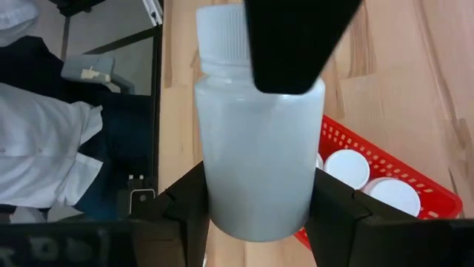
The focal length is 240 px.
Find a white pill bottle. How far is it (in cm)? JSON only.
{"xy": [261, 127], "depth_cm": 6.1}
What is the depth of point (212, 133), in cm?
6.6
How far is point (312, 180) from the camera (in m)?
0.080
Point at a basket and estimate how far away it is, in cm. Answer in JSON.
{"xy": [441, 204], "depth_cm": 19.3}
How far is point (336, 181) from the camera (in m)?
0.082
